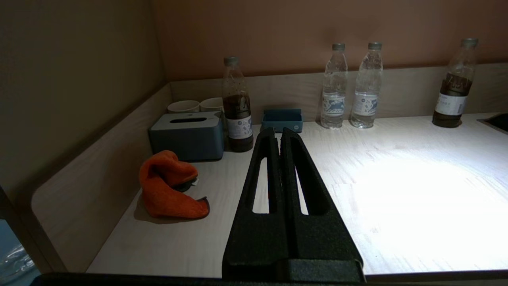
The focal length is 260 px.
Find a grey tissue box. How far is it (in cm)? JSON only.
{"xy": [185, 133], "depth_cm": 58.7}
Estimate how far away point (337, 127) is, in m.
0.756
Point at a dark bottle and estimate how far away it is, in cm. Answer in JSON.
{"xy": [457, 82], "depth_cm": 66.3}
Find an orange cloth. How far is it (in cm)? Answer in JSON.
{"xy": [164, 172], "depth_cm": 48.9}
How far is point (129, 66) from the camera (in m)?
0.541
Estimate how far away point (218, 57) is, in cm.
72.9
